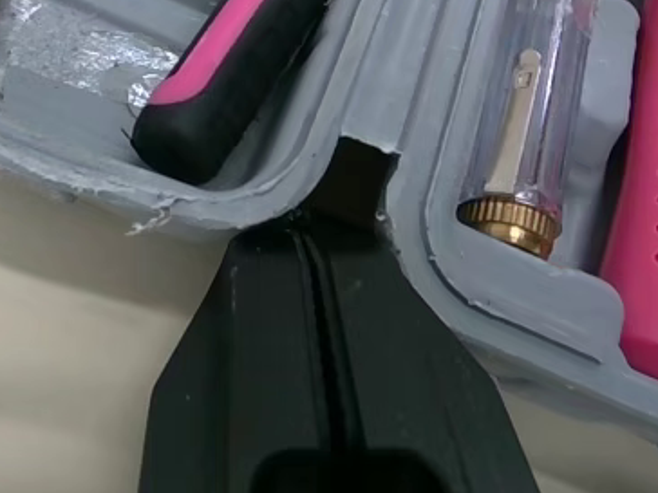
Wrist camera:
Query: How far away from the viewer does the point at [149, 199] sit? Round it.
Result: 7 cm
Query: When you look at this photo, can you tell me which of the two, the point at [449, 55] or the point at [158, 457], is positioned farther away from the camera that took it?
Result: the point at [449, 55]
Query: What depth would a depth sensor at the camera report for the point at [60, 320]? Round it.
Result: 9 cm
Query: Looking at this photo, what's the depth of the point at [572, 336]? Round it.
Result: 9 cm
